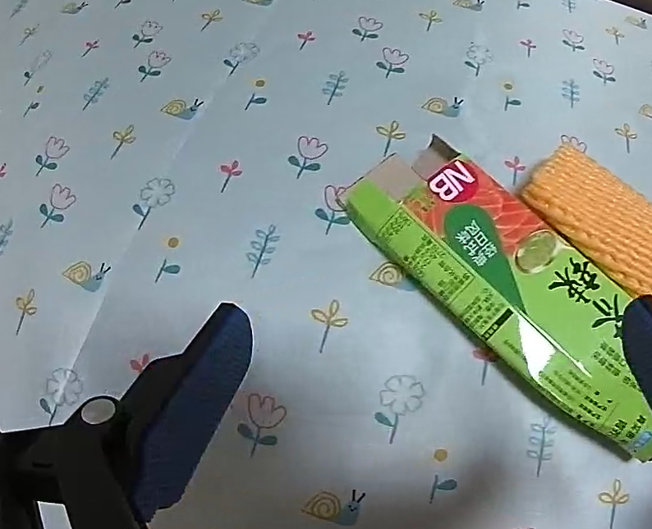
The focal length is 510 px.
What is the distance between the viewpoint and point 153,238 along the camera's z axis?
0.216 metres

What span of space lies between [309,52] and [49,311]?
7.51 inches

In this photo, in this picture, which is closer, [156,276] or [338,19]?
[156,276]

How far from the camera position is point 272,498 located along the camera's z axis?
17.3cm

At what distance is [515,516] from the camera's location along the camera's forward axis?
0.548 ft

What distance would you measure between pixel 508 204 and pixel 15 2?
0.367 metres

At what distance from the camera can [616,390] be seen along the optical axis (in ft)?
0.543

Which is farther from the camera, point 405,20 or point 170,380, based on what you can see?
point 405,20

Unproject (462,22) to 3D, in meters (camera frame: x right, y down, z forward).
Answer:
(0.081, -0.148, 0.276)

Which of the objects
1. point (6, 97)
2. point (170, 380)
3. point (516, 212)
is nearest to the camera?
point (170, 380)

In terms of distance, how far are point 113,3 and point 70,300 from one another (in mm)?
202

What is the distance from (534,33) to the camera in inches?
10.82

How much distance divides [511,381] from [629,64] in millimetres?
228

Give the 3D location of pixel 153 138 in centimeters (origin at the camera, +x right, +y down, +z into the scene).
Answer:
(-8.8, -5.8, 23.8)

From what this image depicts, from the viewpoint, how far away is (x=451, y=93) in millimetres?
251

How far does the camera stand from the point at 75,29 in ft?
0.900

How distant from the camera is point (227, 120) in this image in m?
0.243

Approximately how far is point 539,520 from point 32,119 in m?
0.310

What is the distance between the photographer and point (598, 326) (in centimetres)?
17.6

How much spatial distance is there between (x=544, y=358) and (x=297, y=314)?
0.096 m

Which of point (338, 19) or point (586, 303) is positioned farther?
point (338, 19)

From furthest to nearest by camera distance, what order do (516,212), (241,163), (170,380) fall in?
(241,163) → (516,212) → (170,380)

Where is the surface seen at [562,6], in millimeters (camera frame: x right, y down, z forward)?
(161, -176, 288)
